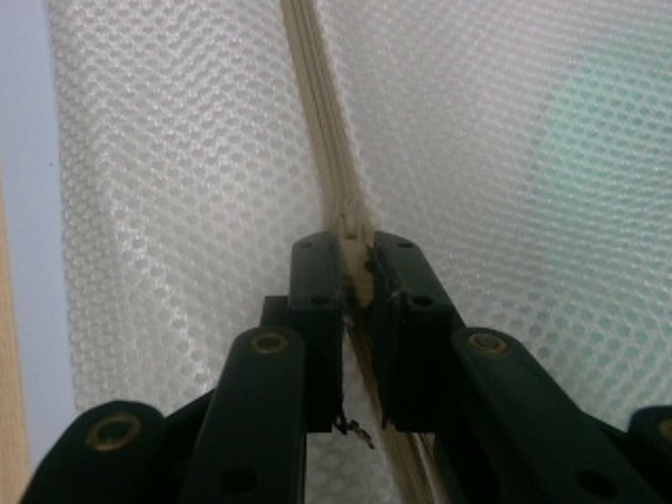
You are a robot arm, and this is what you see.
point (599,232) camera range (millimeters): 132
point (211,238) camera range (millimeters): 112
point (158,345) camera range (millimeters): 106
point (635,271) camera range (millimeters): 124
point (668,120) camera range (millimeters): 141
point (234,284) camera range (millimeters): 107
